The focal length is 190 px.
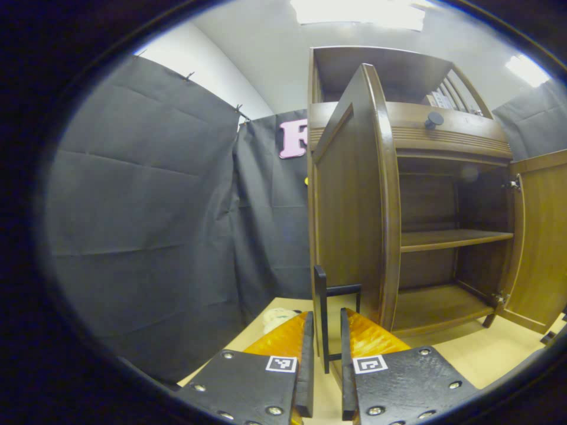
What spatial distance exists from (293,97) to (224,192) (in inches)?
88.96

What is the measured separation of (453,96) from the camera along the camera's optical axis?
1.290ft

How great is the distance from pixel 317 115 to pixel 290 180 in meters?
0.806

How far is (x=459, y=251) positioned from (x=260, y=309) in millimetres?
1219

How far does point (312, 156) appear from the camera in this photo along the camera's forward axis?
0.403 m

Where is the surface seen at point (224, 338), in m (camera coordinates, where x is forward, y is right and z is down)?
(0.861, -0.410, 0.841)

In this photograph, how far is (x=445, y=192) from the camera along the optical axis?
0.571 meters

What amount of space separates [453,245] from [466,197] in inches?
16.56

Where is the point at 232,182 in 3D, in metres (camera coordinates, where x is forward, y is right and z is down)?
(1.289, -0.366, -0.240)

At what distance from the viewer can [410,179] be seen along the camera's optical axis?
62.4 cm

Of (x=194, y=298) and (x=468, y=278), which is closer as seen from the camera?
(x=468, y=278)

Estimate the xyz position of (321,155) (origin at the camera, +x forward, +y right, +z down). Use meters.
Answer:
(0.348, 0.069, -0.127)

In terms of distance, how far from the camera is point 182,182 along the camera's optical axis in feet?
2.981

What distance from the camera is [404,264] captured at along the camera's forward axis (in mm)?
628

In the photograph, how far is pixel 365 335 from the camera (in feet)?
0.262

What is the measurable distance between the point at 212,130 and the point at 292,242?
3.309ft

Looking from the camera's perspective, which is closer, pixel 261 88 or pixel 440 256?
pixel 440 256

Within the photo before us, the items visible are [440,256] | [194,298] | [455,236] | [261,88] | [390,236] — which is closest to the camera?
[390,236]

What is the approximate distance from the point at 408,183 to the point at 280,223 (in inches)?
30.81

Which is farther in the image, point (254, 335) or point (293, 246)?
point (293, 246)

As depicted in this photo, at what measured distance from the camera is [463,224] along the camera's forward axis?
0.496m

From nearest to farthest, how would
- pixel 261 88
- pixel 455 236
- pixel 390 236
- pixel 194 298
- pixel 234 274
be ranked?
pixel 390 236
pixel 455 236
pixel 194 298
pixel 234 274
pixel 261 88

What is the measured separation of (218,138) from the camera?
1.191 m
